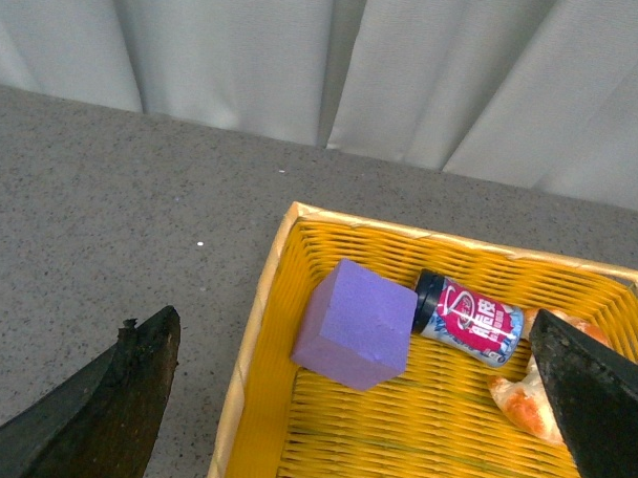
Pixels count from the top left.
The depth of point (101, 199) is 367 millimetres.
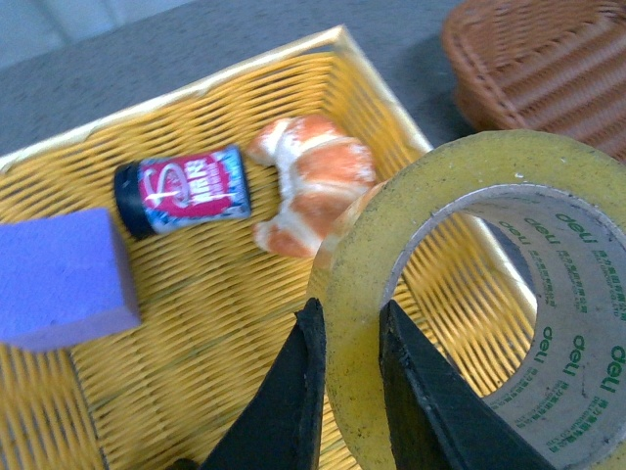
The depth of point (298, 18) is 348 millimetres.
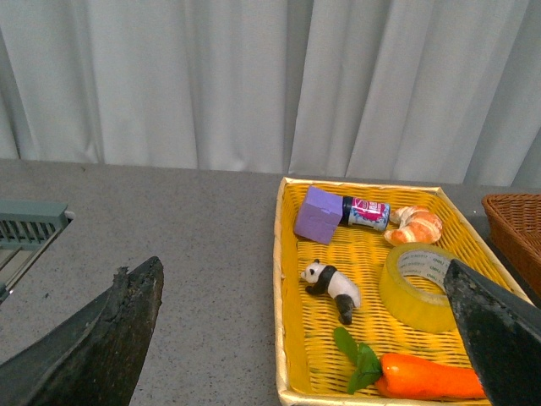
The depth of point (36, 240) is 599 millimetres.
